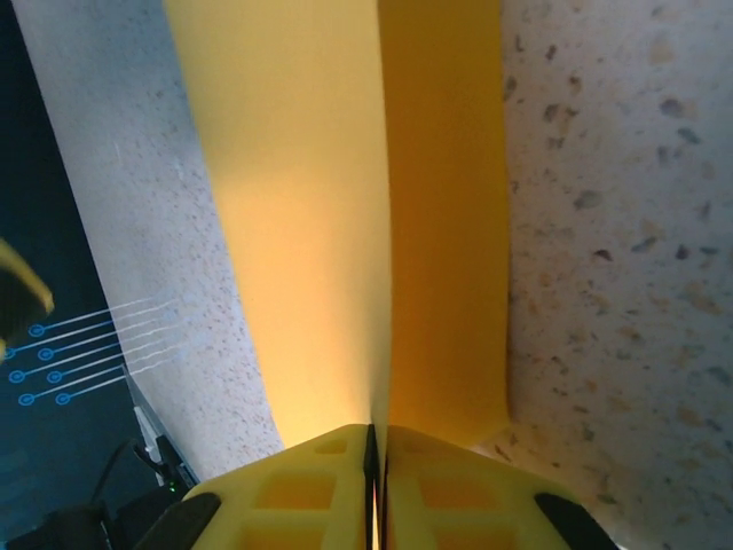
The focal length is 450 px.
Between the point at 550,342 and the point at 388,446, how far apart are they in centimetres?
3.3

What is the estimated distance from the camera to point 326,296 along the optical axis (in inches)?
4.44

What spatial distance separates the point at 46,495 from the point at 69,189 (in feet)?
1.48

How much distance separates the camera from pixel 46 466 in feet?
2.13

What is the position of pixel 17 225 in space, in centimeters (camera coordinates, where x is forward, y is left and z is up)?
(56.8, 44.9, 7.0)

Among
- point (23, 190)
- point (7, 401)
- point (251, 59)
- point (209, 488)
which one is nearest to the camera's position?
point (209, 488)

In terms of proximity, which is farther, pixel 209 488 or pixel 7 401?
pixel 7 401

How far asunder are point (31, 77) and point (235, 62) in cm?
58.1

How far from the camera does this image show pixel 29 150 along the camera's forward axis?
552mm

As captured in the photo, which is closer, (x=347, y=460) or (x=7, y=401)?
(x=347, y=460)

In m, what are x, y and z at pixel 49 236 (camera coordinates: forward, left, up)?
(0.586, 0.420, 0.057)

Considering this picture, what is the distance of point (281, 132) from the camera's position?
11.2 cm

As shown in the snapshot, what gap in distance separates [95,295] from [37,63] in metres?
0.30

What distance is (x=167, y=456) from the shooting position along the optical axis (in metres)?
0.48

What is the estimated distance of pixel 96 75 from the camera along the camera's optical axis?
0.913 feet

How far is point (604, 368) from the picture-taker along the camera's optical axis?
0.226ft

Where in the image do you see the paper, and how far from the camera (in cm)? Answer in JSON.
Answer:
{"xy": [310, 230], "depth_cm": 11.1}

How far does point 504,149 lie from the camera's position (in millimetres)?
72
